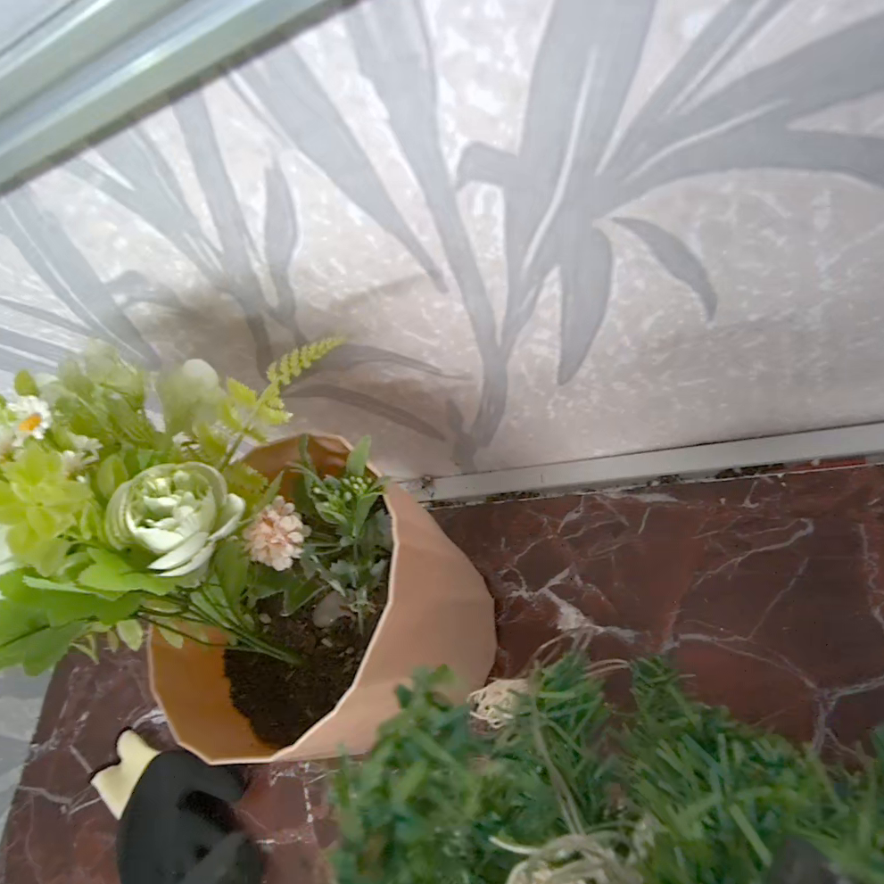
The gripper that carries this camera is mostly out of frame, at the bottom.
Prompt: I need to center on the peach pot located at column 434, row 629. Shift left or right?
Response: left

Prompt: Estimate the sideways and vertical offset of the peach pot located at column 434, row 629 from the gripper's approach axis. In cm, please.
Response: left 5 centimeters, down 14 centimeters

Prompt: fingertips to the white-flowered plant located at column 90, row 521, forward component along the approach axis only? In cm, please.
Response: approximately 18 centimeters

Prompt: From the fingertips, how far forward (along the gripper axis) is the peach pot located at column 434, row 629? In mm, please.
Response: approximately 245 millimeters

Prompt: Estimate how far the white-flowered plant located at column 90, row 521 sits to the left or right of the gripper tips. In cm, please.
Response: left 19 centimeters

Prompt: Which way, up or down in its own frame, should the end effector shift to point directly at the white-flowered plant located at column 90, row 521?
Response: down

